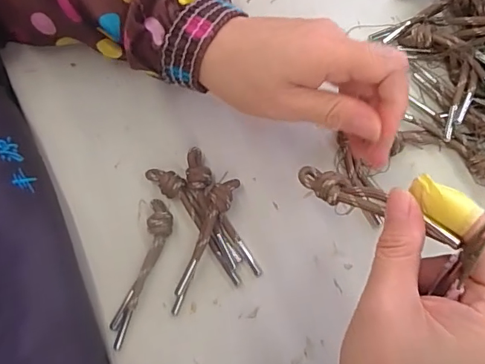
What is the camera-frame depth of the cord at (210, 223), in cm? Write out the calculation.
Opposite edges: (230, 179), (171, 313)
True size across the line of sight ≈ 9.3 cm
Size in pixels = sqrt((230 - 171)^2 + (313 - 179)^2) = 146 px
Focal length ≈ 450 px
Distance = focal length * true size / size in pixels = 450 * 9.3 / 146 = 28.7 cm
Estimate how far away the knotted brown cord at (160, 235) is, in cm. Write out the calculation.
Opposite edges: (165, 203), (115, 351)
True size across the line of sight ≈ 9.8 cm
Size in pixels = sqrt((165 - 115)^2 + (351 - 203)^2) = 156 px
Distance = focal length * true size / size in pixels = 450 * 9.8 / 156 = 28.3 cm
